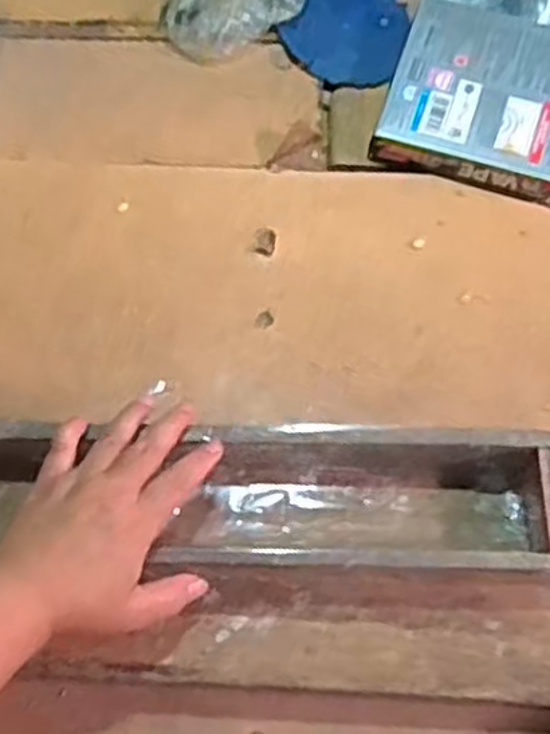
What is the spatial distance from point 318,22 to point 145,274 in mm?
265

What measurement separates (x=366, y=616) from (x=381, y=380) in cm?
17.5

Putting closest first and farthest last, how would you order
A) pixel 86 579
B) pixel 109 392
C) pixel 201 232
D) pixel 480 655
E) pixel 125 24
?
pixel 86 579 < pixel 480 655 < pixel 109 392 < pixel 201 232 < pixel 125 24

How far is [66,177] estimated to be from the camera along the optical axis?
0.67 meters

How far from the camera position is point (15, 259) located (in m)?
0.61

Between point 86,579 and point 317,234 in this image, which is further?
point 317,234

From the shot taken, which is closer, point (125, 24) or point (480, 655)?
point (480, 655)

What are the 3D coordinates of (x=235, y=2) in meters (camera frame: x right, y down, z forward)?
(-0.032, -0.281, 0.710)

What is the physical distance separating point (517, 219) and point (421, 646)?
1.093 feet

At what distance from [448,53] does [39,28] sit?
33.1cm

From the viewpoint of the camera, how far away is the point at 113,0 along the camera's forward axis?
753mm

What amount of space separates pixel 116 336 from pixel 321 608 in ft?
0.77

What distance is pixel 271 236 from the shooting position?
65.4 cm

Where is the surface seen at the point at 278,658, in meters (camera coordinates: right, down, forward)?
(0.002, 0.171, 0.492)

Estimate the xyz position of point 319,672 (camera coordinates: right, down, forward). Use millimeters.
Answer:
(26, 179, 489)

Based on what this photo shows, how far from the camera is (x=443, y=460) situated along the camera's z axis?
21.32 inches

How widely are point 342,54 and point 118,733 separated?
0.54 meters

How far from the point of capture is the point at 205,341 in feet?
2.00

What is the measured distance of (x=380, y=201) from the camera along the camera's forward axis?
0.67 m

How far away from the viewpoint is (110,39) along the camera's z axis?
73.5 cm

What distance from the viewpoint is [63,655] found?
1.592ft

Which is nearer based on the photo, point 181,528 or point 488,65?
point 181,528

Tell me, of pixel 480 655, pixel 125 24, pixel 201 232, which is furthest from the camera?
pixel 125 24
